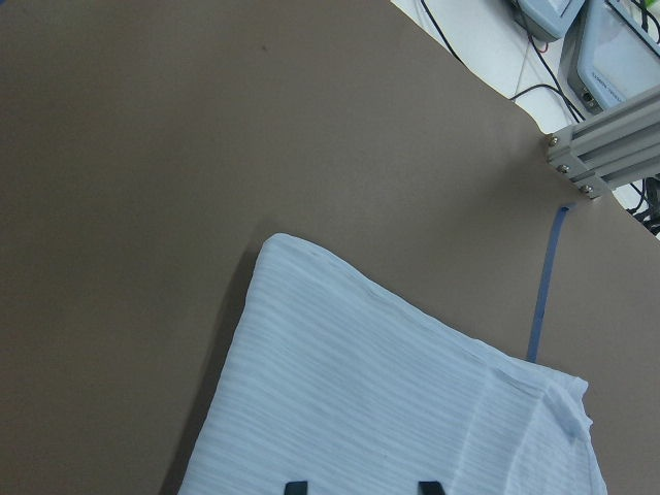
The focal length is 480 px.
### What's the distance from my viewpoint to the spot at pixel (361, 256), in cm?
roughly 30.6 centimetres

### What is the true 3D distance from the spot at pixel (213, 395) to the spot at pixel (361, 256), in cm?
roughly 12.3 centimetres

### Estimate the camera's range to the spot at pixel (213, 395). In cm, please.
roughly 24.2 centimetres

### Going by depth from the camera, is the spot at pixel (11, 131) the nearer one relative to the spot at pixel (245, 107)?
yes

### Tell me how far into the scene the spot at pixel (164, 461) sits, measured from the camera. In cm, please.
roughly 22.3 centimetres

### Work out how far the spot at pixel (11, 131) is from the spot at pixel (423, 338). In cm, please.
roughly 25.5 centimetres

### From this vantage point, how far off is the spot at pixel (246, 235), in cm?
roughly 27.1 centimetres

